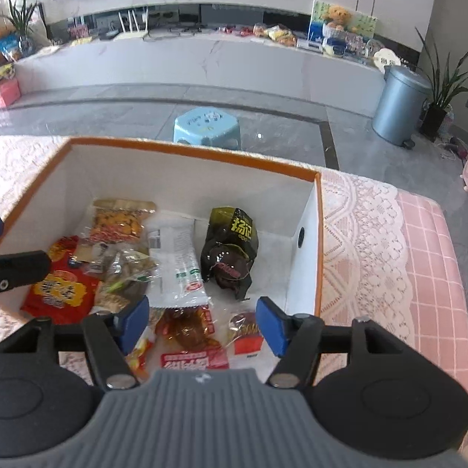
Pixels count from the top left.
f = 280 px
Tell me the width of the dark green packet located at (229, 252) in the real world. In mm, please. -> 60 mm.
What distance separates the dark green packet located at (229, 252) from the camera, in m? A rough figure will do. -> 0.29 m.
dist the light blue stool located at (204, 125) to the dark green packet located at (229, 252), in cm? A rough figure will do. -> 78 cm.
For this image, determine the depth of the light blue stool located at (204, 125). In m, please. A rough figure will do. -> 0.94 m.
